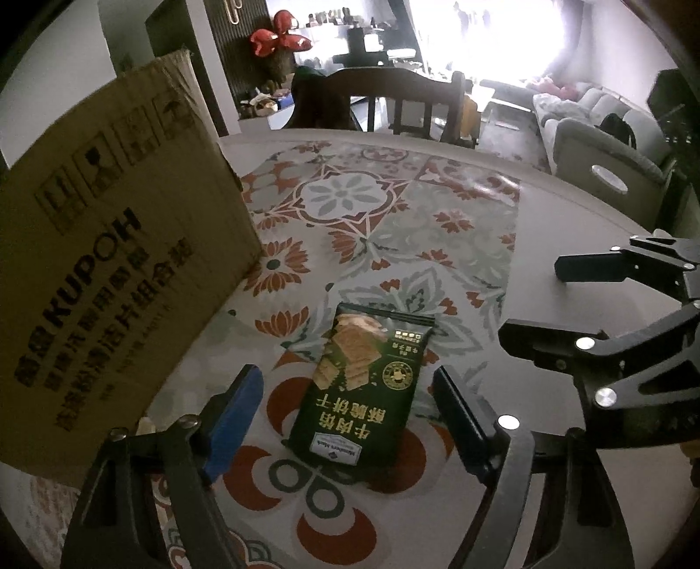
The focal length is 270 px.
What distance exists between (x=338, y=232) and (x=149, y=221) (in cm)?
12.7

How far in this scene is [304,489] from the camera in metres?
0.098

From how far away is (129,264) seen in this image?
0.095 m

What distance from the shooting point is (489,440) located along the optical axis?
63 millimetres

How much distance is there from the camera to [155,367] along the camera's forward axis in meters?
0.126

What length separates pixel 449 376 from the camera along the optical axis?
9.7 centimetres

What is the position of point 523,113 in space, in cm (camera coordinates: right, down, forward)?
(241.5, -252.0, 241.9)

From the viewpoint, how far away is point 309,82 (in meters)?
0.423

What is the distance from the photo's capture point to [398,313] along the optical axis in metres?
0.143

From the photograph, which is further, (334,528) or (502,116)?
(502,116)

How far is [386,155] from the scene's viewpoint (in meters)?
0.256

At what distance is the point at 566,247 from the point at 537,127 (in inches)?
135.92

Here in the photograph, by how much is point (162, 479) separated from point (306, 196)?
0.242 metres

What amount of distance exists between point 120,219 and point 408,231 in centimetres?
17.4

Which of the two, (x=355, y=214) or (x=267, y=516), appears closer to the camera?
(x=267, y=516)

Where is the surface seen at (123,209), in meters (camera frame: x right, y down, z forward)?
(-0.097, -0.038, 0.082)

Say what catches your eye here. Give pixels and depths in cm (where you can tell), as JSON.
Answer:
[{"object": "dark green snack packet", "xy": [365, 390], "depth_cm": 11.1}, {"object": "dark wooden chair", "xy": [394, 101]}, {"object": "brown cardboard box", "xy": [114, 272]}]

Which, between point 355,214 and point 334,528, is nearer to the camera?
point 334,528
